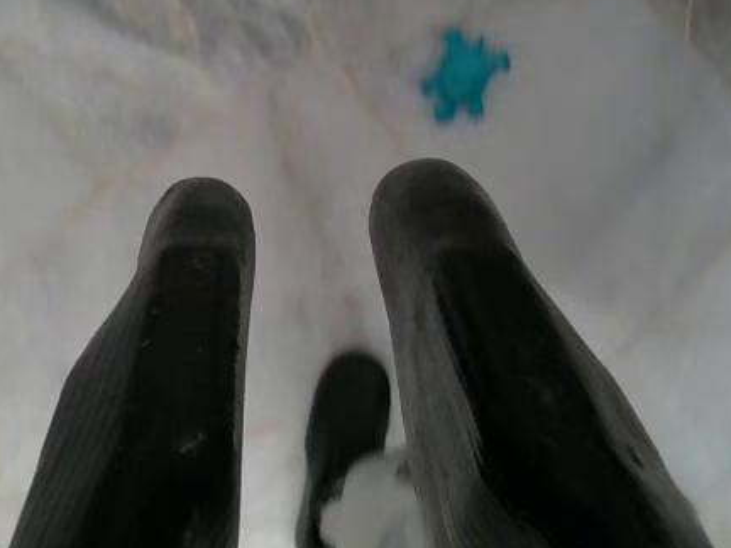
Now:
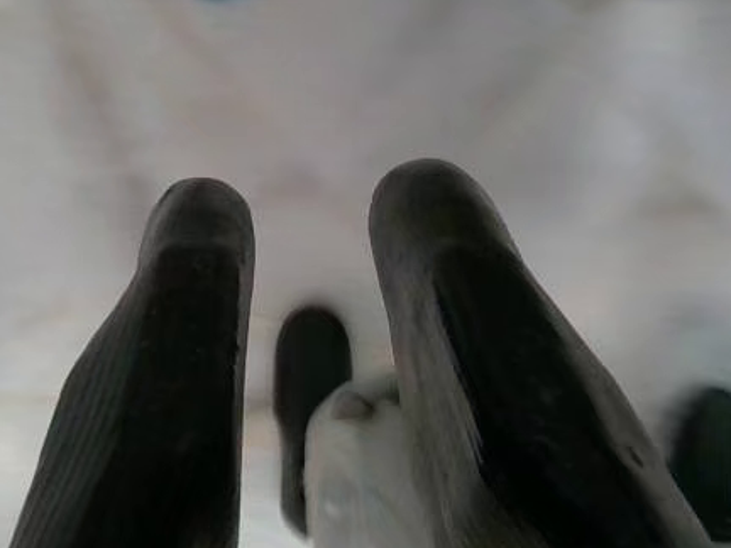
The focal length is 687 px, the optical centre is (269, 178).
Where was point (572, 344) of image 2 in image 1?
on the gripper
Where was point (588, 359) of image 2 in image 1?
on the gripper
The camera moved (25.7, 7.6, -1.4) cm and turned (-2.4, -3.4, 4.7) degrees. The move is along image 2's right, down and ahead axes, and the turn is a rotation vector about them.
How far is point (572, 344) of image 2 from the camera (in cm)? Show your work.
Match in image 1: it moves with the camera, so can't triangulate
Depth: about 7.1 cm
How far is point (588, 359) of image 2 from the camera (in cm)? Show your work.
Match in image 1: it moves with the camera, so can't triangulate
Depth: about 7.2 cm
